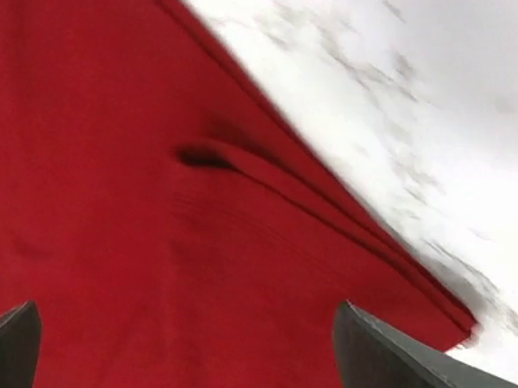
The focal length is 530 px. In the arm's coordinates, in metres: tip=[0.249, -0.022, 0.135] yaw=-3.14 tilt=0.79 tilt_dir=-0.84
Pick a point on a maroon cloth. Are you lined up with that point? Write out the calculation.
Maroon cloth: pixel (104, 175)
Spot straight below the gripper: (324, 227)
Error right in the picture ≈ -0.131 m
Error up in the picture ≈ 0.011 m
Picture right, in the arm's axes = (cos(yaw), sin(yaw)) = (cos(-3.14), sin(-3.14)) = (-1.000, -0.002)
Picture up, in the arm's axes = (-sin(yaw), cos(yaw)) = (0.002, -1.000)
Move = error right × picture right + error up × picture up = -0.131 × (-1.000, -0.002) + 0.011 × (0.002, -1.000) = (0.131, -0.011) m
Target = tip + move = (0.249, -0.022) + (0.131, -0.011) = (0.380, -0.033) m
Distance to move = √(0.131² + (-0.011)²) = 0.131 m
Lined up (within 0.02 m)? 0.131 ≥ 0.02, so no
